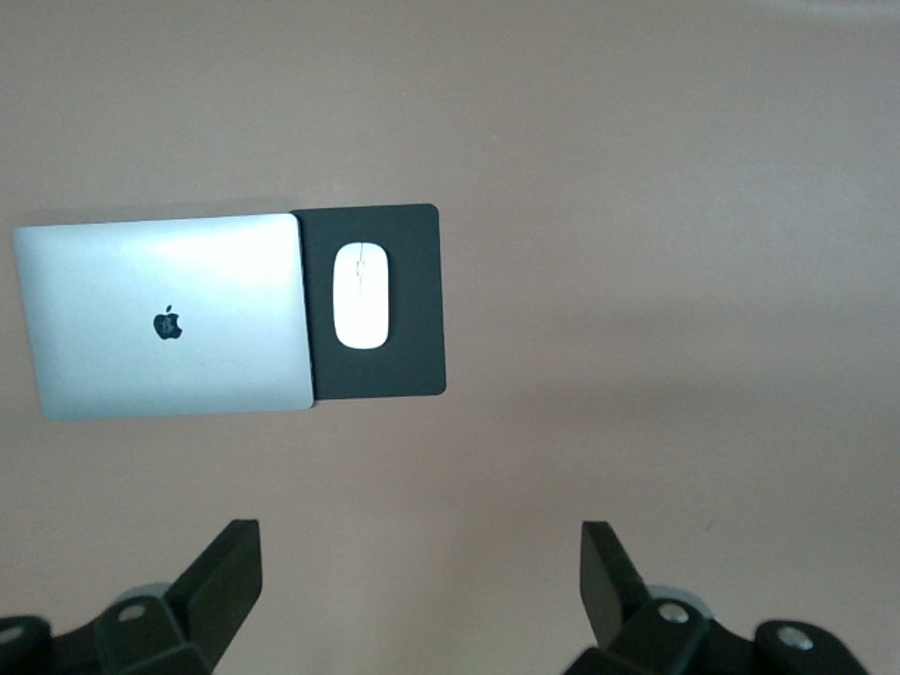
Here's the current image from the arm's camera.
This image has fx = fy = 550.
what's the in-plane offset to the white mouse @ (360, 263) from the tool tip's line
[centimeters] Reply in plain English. I'd say 8.9 centimetres left and 11.0 centimetres up.
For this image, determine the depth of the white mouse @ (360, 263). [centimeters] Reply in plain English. 57.6 centimetres, roughly.
